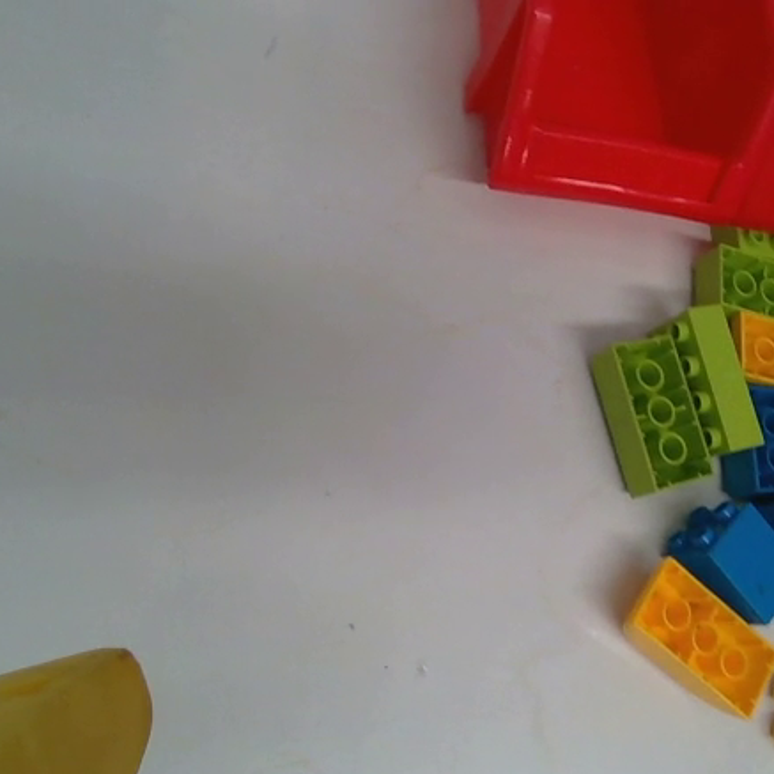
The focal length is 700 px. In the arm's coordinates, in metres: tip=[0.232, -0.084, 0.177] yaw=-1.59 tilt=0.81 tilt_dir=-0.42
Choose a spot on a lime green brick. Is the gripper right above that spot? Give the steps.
Lime green brick: pixel (640, 379)
Where the gripper would land: (313, 650)
Gap right in the image ~ 0.124 m
Gap up in the image ~ 0.104 m
Image right, in the arm's axes = (cos(yaw), sin(yaw)) = (cos(-1.59), sin(-1.59)) = (-0.019, -1.000)
Image up, in the arm's axes = (-sin(yaw), cos(yaw)) = (1.000, -0.019)
Move = gap right * image right + gap up * image up = 0.124 * (-0.019, -1.000) + 0.104 * (1.000, -0.019) = (0.102, -0.126) m
Goal = tip + move = (0.232, -0.084) + (0.102, -0.126) = (0.334, -0.210) m
Length of the move = sqrt(0.102**2 + (-0.126)**2) = 0.162 m
Lined up (within 0.02 m)? 0.162 >= 0.02, so no
